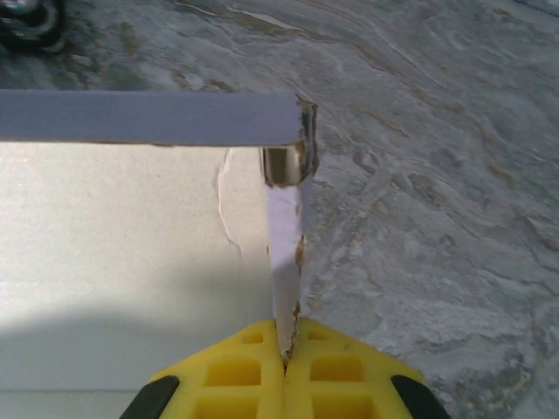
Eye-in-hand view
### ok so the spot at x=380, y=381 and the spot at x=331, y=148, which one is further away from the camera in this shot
The spot at x=331, y=148.

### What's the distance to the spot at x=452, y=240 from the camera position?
Around 31.1 cm.

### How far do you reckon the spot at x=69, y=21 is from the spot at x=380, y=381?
Around 35.8 cm.

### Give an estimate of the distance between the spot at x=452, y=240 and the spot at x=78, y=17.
Around 38.4 cm.

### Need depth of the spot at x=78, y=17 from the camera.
Around 29.1 cm.

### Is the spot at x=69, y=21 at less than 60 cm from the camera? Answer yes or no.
Yes.

